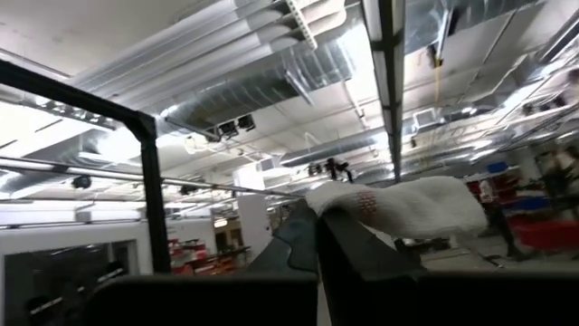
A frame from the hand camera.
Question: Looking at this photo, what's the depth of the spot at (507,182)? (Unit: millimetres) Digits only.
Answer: 4926

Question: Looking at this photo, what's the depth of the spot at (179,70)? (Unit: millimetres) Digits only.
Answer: 2294

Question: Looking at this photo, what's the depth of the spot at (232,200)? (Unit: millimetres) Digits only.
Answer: 5308

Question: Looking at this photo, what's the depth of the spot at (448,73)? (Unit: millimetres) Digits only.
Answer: 3992

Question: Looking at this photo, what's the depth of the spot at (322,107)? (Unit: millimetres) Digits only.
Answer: 4156

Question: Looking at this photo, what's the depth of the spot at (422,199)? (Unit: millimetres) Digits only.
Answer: 109

